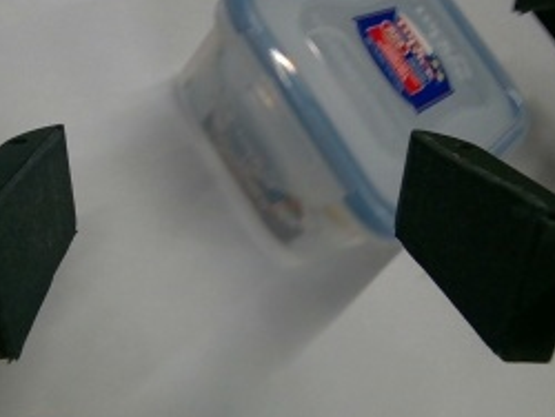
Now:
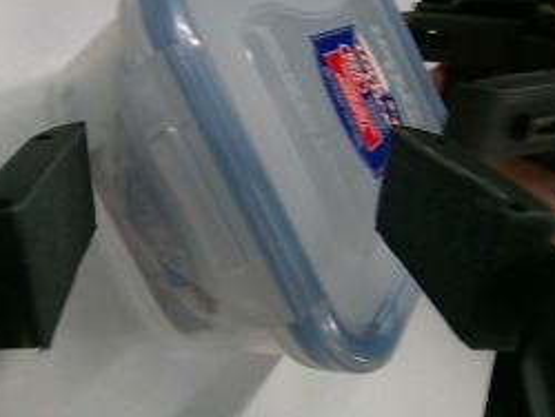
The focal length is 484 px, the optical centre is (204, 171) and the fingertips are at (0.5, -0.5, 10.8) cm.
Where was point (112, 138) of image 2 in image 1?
[218, 103]
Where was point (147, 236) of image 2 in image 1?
[250, 168]
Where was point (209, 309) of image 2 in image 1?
[297, 214]
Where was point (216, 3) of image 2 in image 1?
[277, 4]
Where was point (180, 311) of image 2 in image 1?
[279, 224]
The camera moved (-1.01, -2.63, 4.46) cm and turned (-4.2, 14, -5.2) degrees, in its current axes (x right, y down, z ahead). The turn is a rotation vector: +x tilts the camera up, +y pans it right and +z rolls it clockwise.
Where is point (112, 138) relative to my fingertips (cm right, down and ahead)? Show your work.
Match in image 1: (218, 103)
Lens distortion: small
Without the rotation = (218, 103) rotated by (4.2, -14, 5.2) degrees = (106, 60)
Shift in y = 60 - 138 = -78 px
Pixels from centre = 60 - 171 = -111 px
Depth = (focal length * move down - pixels from centre * move ahead) / shift = (484 * (-2.63) - (-111) * 4.46) / (-78) = (-1272.92 - (-495.06)) / (-78) = -777.86 / (-78) = 10.0 cm
Right of the camera = (x - centre x) * depth / focal length = (112 - 204) * 10.0 / 484 = -1.9 cm
Down from the camera = (y - centre y) * depth / focal length = (138 - 171) * 10.0 / 484 = -0.7 cm
Offset = (right, down, depth) - fingertips = (-1.9, -0.7, 10.0) - (0.5, -0.5, 10.8) = (-2.4, -0.2, -0.8) cm
If I closed now, would that point be between the fingertips? maybe
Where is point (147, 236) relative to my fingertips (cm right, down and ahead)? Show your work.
Match in image 1: (250, 168)
Lens distortion: small
Without the rotation = (250, 168) rotated by (4.2, -14, 5.2) degrees = (133, 131)
Shift in y = 131 - 236 = -105 px
Pixels from centre = 131 - 171 = -40 px
Depth = (focal length * move down - pixels from centre * move ahead) / shift = (484 * (-2.63) - (-40) * 4.46) / (-105) = (-1272.92 - (-178.4)) / (-105) = -1094.52 / (-105) = 10.4 cm
Right of the camera = (x - centre x) * depth / focal length = (147 - 204) * 10.4 / 484 = -1.2 cm
Down from the camera = (y - centre y) * depth / focal length = (236 - 171) * 10.4 / 484 = 1.4 cm
Offset = (right, down, depth) - fingertips = (-1.2, 1.4, 10.4) - (0.5, -0.5, 10.8) = (-1.7, 1.9, -0.4) cm
If I closed now, would that point be between the fingertips? maybe
